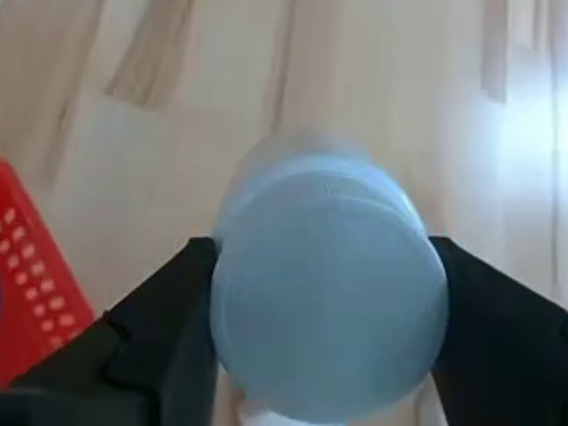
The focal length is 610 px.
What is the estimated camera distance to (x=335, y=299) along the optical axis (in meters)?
0.089

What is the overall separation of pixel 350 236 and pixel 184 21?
0.245m

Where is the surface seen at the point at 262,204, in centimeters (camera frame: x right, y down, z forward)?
(-0.3, -0.1, 9.2)

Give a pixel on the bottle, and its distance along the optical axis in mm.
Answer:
(326,305), 89 mm

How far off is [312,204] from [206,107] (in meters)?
0.224

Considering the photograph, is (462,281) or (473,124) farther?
(473,124)

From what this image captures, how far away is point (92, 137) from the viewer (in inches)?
10.72

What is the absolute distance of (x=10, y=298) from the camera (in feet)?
0.795

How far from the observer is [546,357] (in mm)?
67

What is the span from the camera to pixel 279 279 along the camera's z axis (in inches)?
3.48

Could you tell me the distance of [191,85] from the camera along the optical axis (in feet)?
0.982

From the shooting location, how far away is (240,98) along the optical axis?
1.022ft

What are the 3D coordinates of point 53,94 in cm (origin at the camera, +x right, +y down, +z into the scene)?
(-10.3, -5.3, 26.7)

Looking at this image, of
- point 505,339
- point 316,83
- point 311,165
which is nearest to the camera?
point 505,339

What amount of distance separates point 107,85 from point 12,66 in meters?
0.042

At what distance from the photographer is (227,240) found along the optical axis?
0.092m

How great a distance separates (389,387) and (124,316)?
41 mm

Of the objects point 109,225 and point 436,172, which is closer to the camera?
point 109,225
